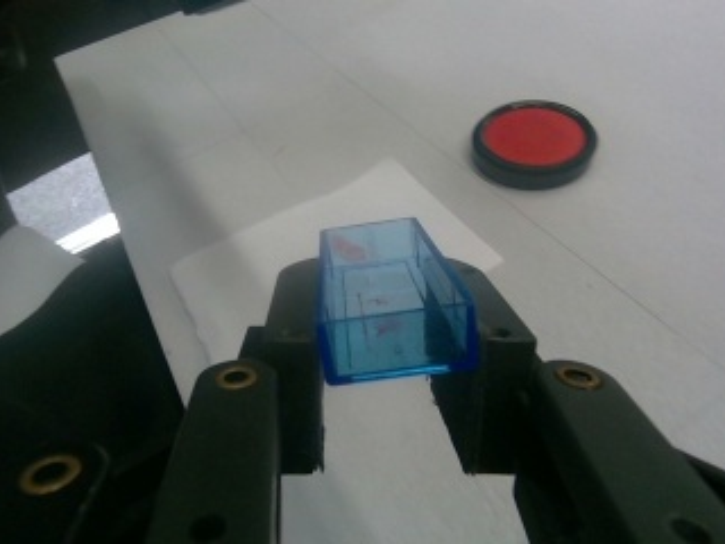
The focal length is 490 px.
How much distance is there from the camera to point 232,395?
0.222 ft

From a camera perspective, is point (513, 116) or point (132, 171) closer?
point (513, 116)

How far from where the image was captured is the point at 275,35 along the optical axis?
436mm

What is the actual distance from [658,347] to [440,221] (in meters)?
0.12

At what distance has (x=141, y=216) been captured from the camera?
309mm

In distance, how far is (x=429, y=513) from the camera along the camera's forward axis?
18.7 centimetres

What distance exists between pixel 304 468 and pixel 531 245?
0.675ft

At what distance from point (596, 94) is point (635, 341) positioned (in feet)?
0.60

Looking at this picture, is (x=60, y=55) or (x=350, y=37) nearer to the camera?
(x=350, y=37)

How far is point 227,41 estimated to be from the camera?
44.0 centimetres

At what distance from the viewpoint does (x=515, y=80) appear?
1.139ft

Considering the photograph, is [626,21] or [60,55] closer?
[626,21]

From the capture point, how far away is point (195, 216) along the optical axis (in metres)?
0.30

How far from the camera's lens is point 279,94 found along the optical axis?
0.38 meters

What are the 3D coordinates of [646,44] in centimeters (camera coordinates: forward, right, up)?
(35.5, 19.8, 15.9)

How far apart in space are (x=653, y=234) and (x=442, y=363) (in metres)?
0.22

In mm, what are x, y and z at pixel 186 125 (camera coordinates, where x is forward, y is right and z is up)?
(366, -134, 111)
